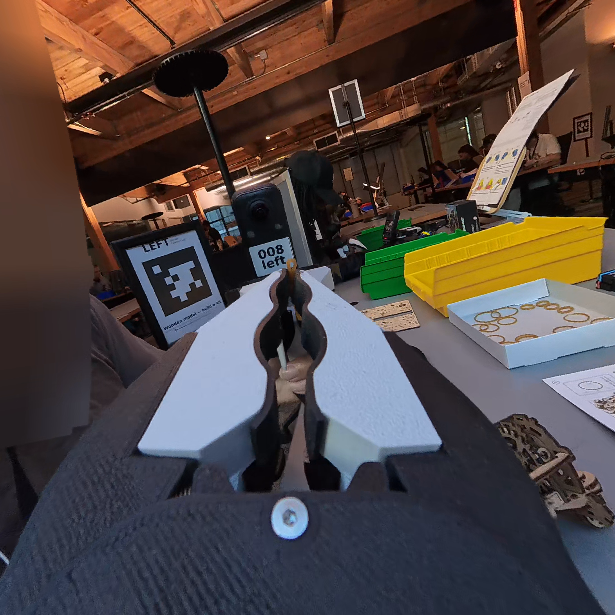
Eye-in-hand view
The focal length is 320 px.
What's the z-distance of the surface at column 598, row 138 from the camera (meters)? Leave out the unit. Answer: 4.325
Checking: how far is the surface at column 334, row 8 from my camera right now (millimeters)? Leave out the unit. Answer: 3903
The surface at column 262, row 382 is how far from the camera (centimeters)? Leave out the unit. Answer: 7.9
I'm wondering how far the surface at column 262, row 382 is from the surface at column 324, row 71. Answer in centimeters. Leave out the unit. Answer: 555.0
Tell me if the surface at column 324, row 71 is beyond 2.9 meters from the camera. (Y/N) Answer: Y
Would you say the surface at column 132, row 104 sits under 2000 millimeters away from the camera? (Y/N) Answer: N
